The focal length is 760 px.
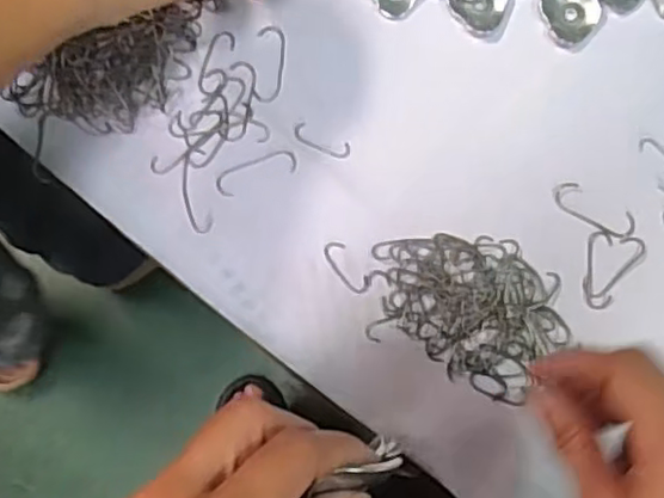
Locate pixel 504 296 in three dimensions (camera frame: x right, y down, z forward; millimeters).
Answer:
(98, 27, 426)

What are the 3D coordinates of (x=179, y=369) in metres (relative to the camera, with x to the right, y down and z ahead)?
(-0.256, 0.204, 1.298)

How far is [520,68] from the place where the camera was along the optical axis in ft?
1.49

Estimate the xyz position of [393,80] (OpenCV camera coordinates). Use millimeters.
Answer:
(37, -102, 456)

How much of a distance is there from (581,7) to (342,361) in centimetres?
25.3

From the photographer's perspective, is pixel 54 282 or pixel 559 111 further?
pixel 54 282

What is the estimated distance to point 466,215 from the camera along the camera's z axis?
0.44 metres

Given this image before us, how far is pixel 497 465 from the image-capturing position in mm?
415

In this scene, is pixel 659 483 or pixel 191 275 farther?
pixel 191 275

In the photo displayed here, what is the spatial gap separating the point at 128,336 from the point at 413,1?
940mm

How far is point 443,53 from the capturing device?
457 mm

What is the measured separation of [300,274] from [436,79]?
14.4cm

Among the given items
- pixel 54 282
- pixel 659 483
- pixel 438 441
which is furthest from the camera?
pixel 54 282

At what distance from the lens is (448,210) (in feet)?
1.44

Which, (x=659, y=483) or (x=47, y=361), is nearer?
(x=659, y=483)

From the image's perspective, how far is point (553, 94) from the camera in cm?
44.9

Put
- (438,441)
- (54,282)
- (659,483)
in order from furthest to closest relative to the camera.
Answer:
(54,282) > (438,441) > (659,483)

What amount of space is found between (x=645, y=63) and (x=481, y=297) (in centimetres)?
17.3

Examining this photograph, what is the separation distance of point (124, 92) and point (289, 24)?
10.6 cm

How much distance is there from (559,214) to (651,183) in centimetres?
5.8

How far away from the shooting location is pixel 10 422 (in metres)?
1.28

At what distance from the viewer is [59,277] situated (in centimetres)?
116.0

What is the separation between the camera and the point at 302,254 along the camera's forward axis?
0.44 m
